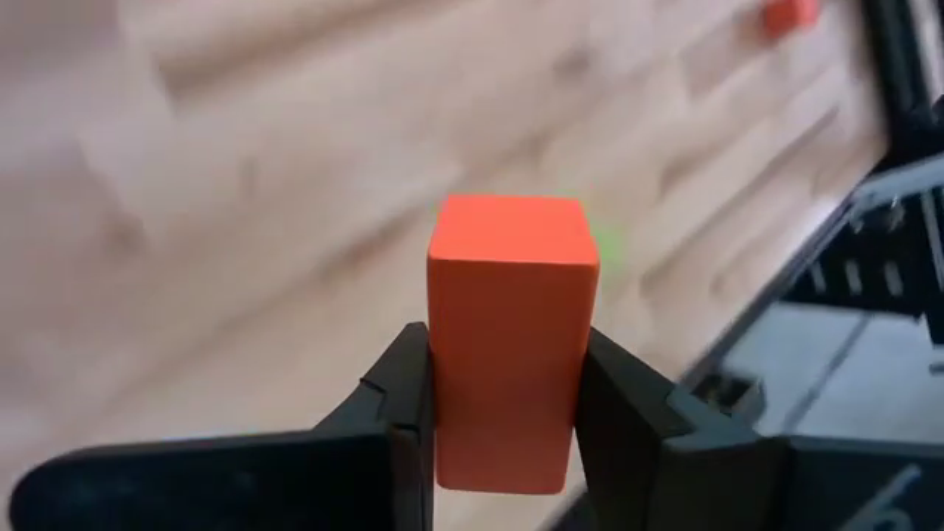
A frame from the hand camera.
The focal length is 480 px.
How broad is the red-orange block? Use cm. Best guess: 2.9 centimeters.
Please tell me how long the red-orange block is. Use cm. Roughly 6.4 centimeters.
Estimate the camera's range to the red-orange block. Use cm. 8.4 centimeters or so.
